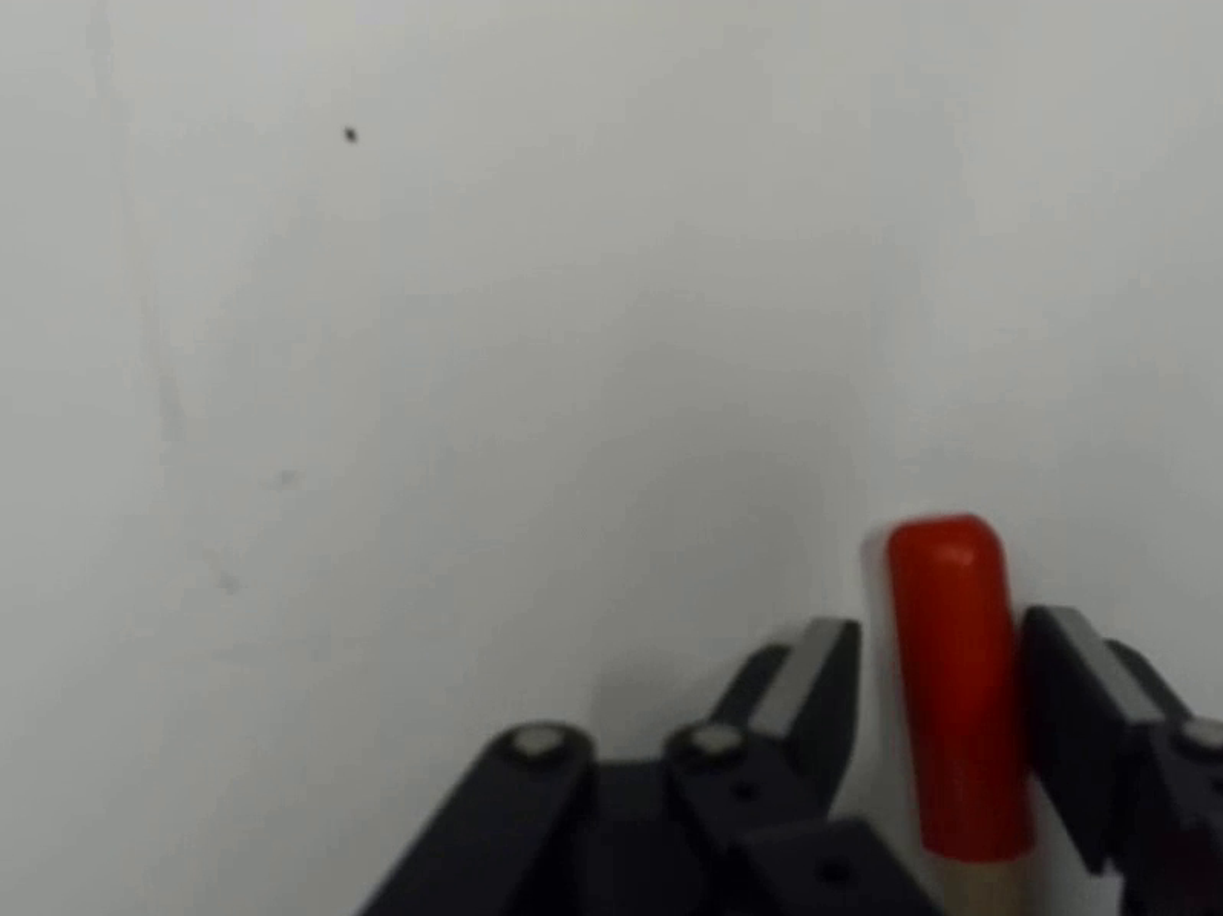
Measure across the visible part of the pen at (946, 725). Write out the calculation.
True span ≈ 1.7 cm
Endpoints: (903, 731), (1023, 715)
Span in pixels = √((1023 - 903)² + (731 - 715)²) = 121 px
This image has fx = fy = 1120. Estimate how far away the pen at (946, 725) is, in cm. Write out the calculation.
Distance = focal length × true span / span in pixels = 1120 × 1.7 / 121 = 15.7 cm
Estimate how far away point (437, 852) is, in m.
0.106
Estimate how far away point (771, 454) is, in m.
0.162
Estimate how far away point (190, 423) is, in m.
0.149
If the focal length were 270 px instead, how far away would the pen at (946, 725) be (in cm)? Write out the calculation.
Distance = focal length × true span / span in pixels = 270 × 1.7 / 121 = 3.8 cm
